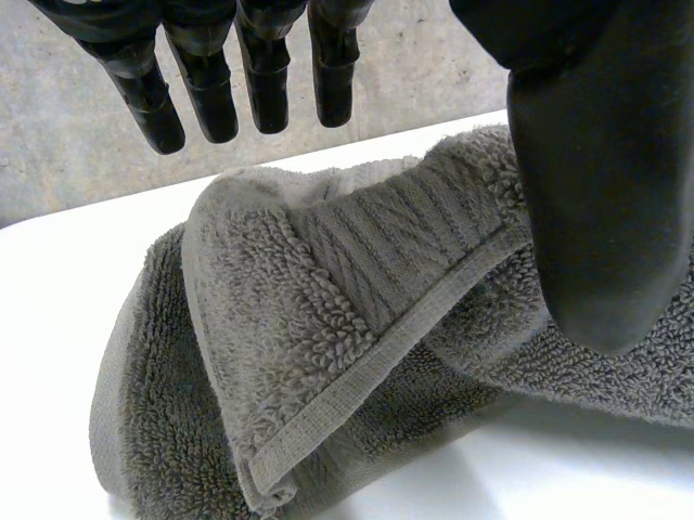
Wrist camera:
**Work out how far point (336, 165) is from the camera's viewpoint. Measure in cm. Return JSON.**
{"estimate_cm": 64.1}

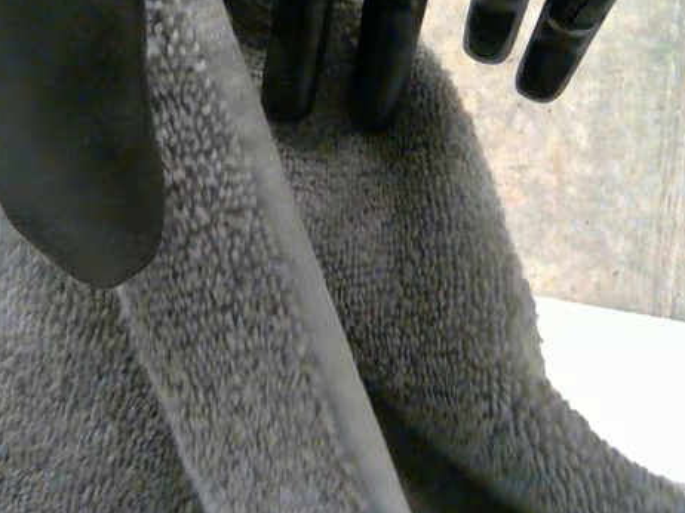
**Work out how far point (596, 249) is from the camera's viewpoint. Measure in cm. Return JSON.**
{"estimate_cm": 62.1}

